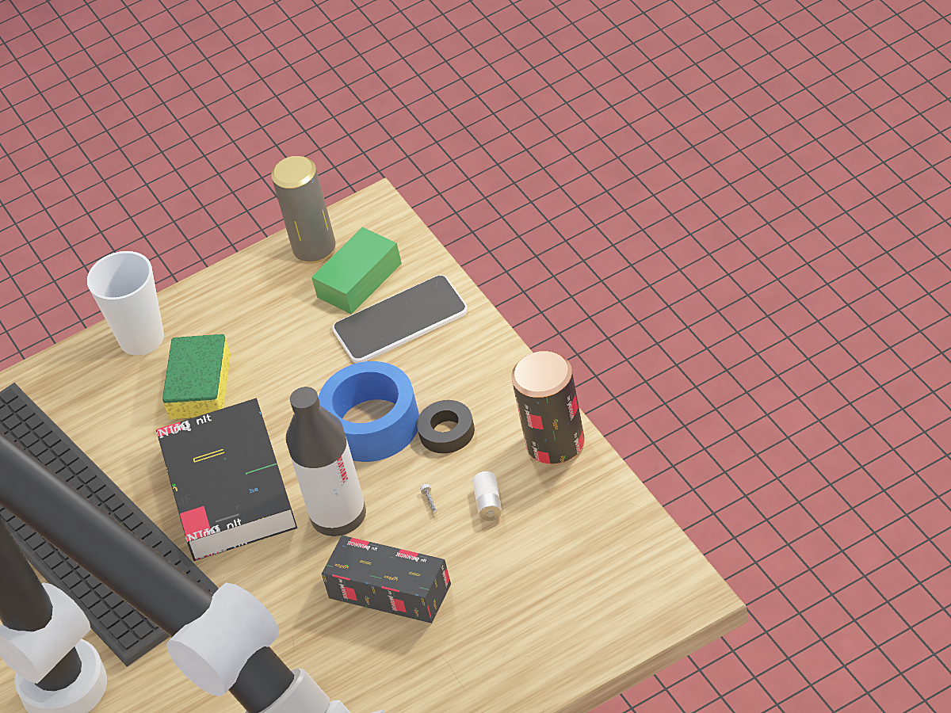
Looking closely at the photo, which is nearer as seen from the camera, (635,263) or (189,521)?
(189,521)

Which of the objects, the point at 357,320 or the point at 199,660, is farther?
the point at 357,320

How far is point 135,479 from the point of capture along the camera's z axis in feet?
10.429

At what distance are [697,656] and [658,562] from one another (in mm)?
740

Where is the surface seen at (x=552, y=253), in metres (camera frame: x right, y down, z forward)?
(0.117, -0.155, 4.235)

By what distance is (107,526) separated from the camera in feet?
8.571

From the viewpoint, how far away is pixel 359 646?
297.3 centimetres

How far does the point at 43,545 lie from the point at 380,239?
21.61 inches

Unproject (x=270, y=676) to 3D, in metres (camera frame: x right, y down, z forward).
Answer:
(-0.188, 0.294, 2.578)

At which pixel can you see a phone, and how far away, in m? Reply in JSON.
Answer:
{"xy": [399, 318], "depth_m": 3.273}

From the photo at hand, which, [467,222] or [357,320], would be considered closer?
[357,320]

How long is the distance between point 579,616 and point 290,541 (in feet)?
1.133

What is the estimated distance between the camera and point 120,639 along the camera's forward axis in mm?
3006

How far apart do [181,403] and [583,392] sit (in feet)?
3.169

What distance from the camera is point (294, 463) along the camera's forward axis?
3.007m

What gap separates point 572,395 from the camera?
3.041m

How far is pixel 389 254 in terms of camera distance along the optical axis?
10.880 ft

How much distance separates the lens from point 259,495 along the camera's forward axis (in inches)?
121.62
